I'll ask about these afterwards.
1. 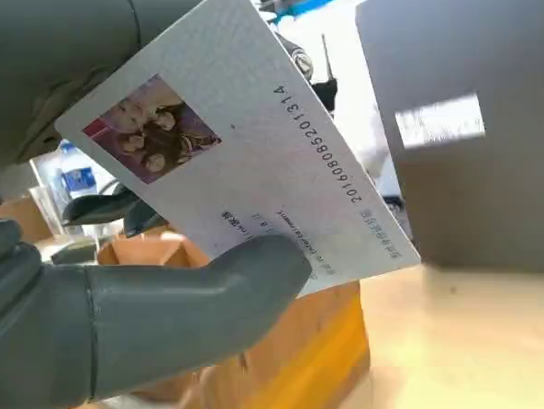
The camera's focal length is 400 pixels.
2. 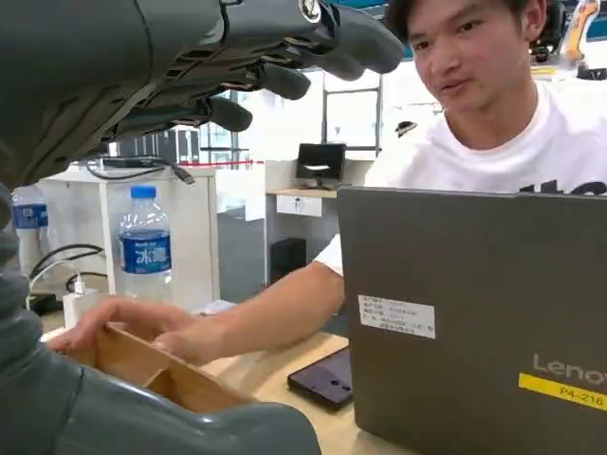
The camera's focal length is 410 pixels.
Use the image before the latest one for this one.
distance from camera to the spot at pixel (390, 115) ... 32.9 centimeters
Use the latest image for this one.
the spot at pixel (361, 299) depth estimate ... 34.7 centimeters
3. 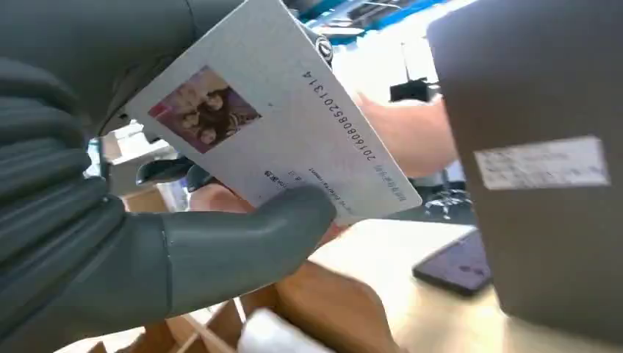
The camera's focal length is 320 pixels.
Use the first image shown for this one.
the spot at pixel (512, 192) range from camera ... 29.9 centimeters
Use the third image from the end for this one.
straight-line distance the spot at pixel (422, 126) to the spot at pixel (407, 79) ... 3.9 centimeters
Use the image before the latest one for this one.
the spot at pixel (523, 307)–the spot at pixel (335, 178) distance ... 267.9 centimeters
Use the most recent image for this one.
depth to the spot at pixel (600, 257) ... 19.6 centimeters
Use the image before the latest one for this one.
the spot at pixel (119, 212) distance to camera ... 54.8 centimeters
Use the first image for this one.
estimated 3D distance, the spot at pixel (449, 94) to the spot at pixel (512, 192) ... 9.2 centimeters
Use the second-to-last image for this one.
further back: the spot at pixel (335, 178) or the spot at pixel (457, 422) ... the spot at pixel (335, 178)
